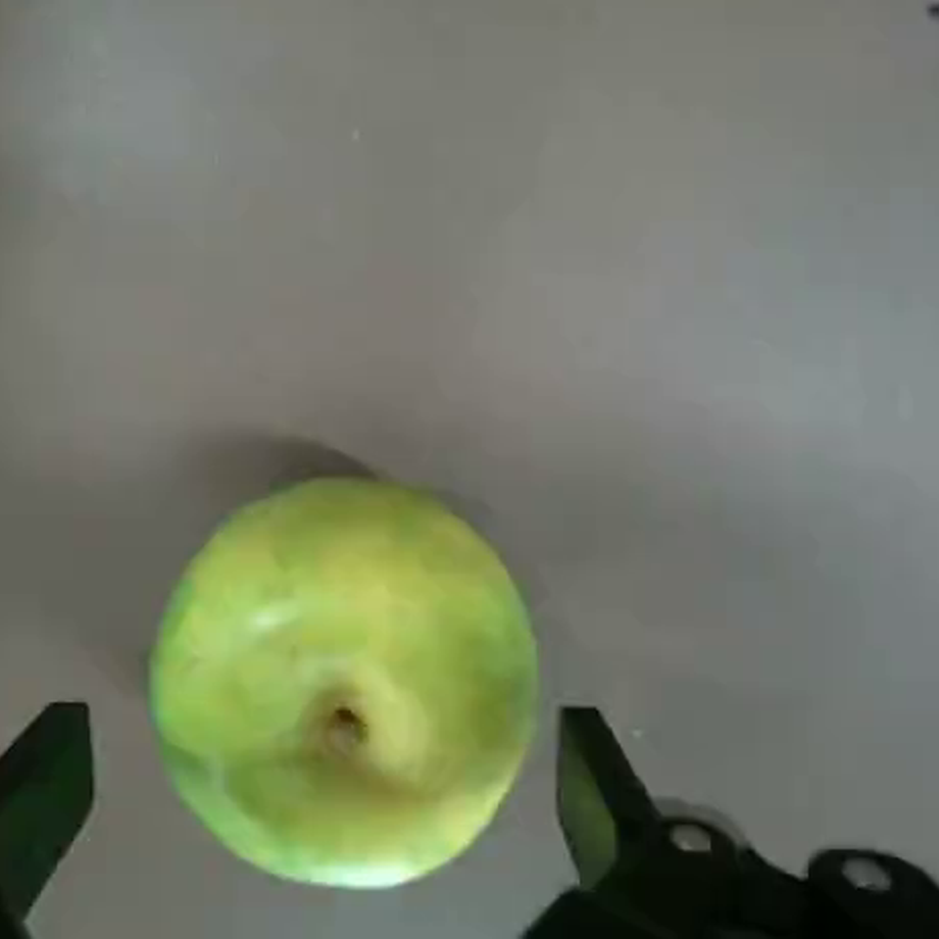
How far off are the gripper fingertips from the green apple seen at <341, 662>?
2.1 centimetres
